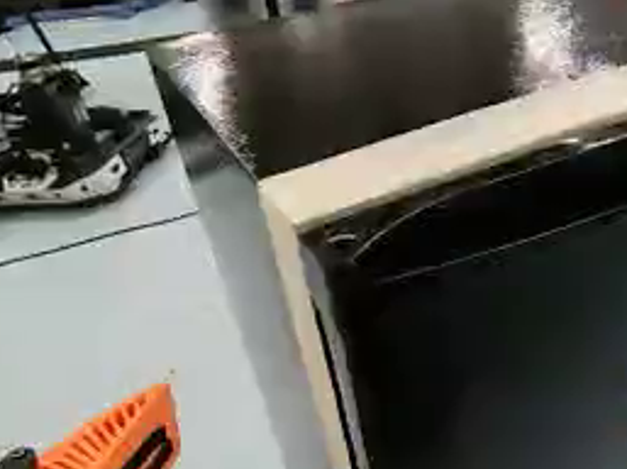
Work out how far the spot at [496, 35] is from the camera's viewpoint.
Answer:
41.2 cm
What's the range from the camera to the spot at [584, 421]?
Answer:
31.8 cm
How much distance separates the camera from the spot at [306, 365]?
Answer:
32.1 cm
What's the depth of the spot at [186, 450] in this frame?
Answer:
114.3 cm
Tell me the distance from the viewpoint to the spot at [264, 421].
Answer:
116.0 cm
